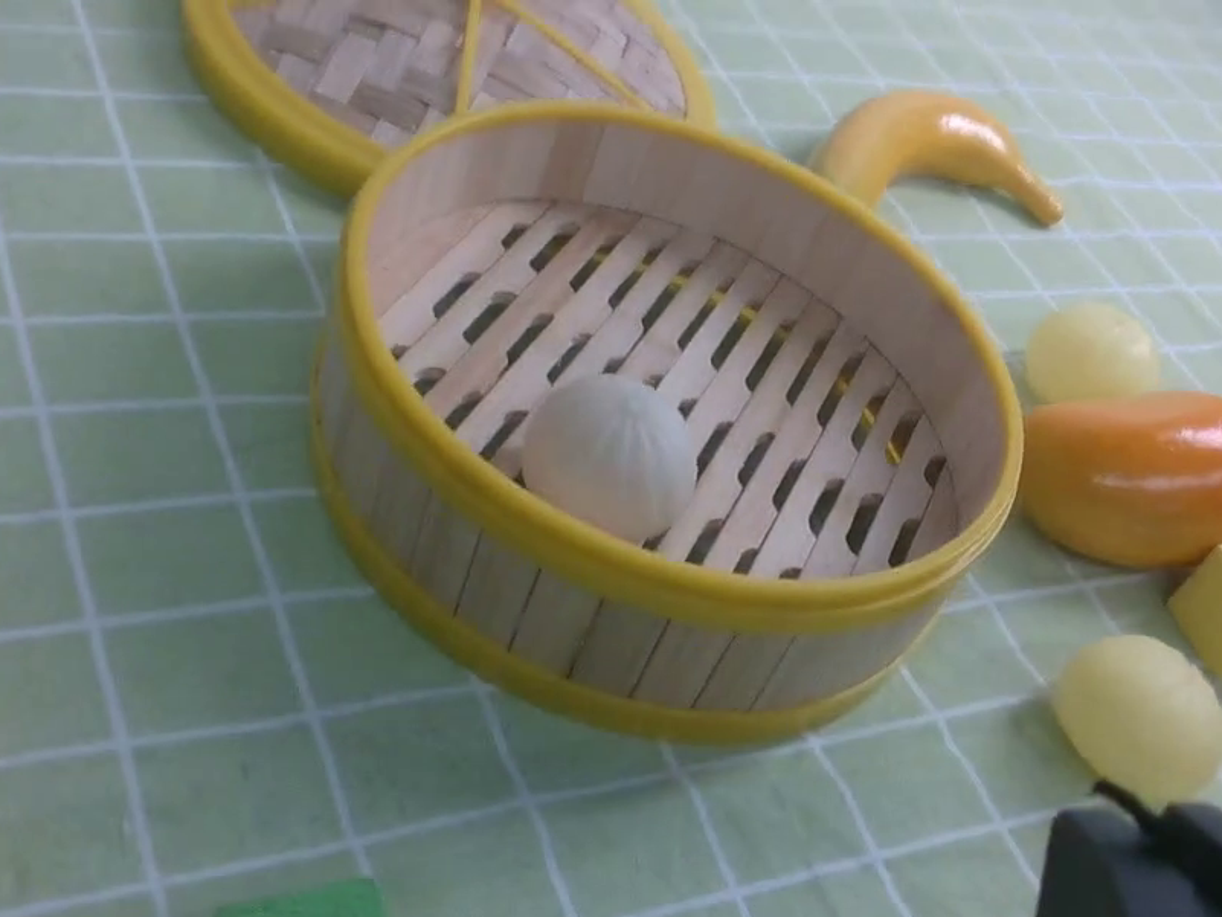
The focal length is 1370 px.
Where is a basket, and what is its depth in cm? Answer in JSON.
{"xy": [583, 238], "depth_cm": 49.5}
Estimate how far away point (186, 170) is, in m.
0.490
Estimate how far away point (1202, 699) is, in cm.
42.4
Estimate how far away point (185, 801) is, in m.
0.336
